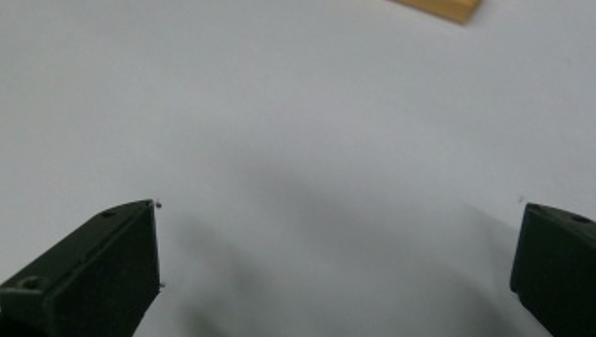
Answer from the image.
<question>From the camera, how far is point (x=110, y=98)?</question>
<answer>165 millimeters</answer>
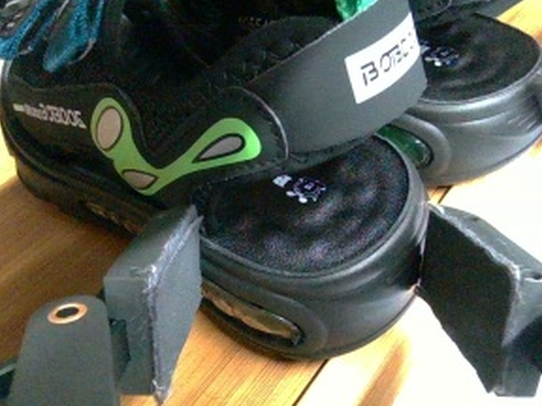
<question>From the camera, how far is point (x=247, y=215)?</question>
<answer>107 millimeters</answer>
